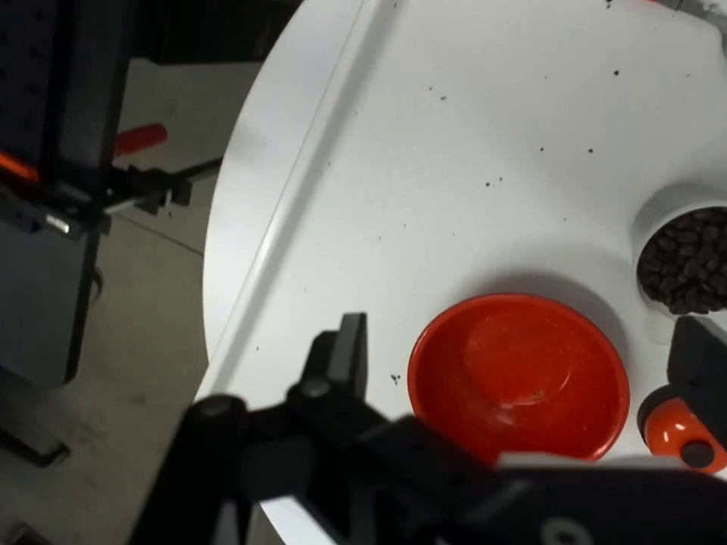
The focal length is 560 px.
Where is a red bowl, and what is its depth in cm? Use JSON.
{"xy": [517, 366], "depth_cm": 47.1}
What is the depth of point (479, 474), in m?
0.087
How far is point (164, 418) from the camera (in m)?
1.599
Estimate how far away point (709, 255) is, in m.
0.334
